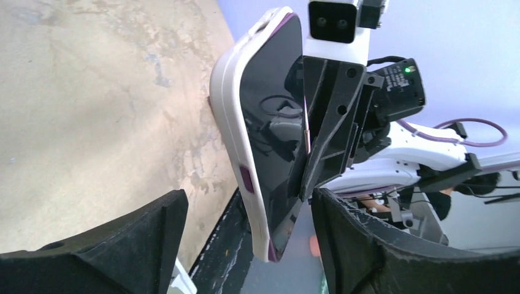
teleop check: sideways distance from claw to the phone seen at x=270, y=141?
Right: 0.4 in.
